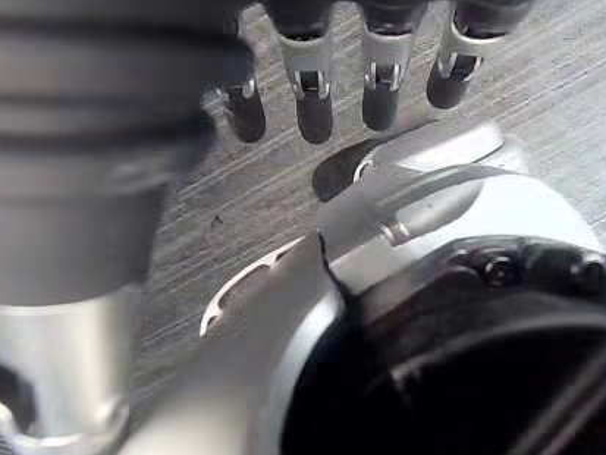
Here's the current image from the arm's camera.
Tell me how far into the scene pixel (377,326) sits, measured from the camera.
9.9 cm
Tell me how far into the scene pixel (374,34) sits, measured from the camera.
12.0 cm
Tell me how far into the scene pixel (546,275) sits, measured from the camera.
9.8 cm
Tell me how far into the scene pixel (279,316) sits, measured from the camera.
12.0 cm
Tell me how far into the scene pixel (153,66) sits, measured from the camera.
4.1 cm
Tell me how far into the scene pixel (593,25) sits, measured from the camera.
51.0 cm
